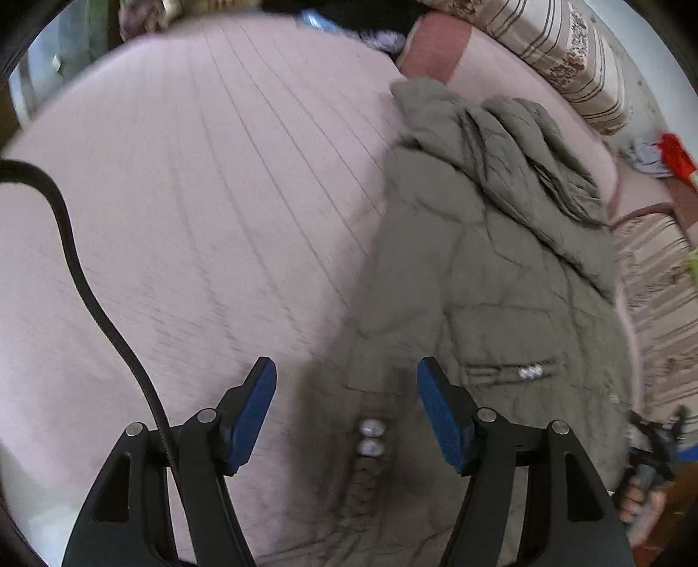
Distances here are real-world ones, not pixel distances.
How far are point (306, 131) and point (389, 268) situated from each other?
16.4 centimetres

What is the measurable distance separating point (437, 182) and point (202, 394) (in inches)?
8.43

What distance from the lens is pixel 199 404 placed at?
0.368 feet

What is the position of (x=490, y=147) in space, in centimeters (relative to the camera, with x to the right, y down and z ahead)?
(13.7, -13.9, 20.4)

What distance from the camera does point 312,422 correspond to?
0.424ft

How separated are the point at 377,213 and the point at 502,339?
0.132 m

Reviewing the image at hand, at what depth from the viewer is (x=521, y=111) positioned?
241 millimetres

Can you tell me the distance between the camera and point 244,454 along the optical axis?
2.66 inches

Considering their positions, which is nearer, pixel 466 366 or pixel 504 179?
pixel 466 366

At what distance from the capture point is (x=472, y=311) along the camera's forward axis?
161 mm

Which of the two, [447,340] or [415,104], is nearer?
[447,340]

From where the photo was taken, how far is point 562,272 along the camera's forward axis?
9.93 inches

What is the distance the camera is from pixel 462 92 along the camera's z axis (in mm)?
418

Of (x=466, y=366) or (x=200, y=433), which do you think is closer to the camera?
(x=200, y=433)

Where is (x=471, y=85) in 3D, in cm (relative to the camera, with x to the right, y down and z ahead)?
(26.4, -44.1, 39.9)

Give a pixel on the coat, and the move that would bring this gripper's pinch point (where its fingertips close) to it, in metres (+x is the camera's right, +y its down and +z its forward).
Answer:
(488, 278), offset (0.104, -0.044, 0.048)

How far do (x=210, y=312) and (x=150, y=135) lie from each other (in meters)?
0.181

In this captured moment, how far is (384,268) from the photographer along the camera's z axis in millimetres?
142
